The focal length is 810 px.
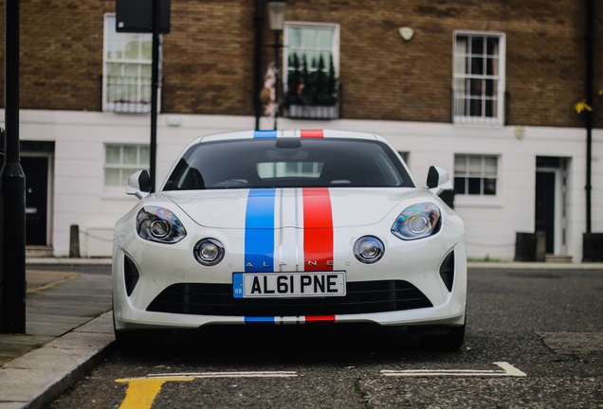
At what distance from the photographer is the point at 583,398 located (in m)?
3.84

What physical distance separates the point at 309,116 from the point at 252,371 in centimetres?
1476

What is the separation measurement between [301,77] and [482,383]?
50.3 ft

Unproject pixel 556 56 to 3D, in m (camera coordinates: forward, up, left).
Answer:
(20.23, 3.70, -6.35)

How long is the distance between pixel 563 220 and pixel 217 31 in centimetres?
987

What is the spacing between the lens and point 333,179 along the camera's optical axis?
5719 mm

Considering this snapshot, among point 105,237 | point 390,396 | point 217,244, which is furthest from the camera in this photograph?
point 105,237

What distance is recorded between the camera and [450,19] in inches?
777

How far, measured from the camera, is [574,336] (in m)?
5.98

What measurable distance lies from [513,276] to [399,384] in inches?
381

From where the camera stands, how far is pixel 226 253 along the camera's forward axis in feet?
14.8

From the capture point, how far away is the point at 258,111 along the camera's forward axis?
1773 cm

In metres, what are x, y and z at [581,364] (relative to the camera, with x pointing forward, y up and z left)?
(4.74, -0.94, -1.64)

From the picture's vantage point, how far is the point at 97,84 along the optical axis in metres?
18.5

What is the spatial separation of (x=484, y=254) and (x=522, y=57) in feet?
16.3

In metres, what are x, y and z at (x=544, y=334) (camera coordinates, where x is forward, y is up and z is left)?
(6.06, -0.97, -1.82)

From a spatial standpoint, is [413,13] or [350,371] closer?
[350,371]

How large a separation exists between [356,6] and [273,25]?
4905 millimetres

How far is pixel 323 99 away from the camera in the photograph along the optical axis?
18812 millimetres

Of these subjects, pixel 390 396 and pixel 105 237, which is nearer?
pixel 390 396

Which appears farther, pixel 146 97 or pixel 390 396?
pixel 146 97

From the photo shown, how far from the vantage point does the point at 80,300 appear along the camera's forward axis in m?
7.73

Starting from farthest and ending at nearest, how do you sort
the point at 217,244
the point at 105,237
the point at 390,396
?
1. the point at 105,237
2. the point at 217,244
3. the point at 390,396
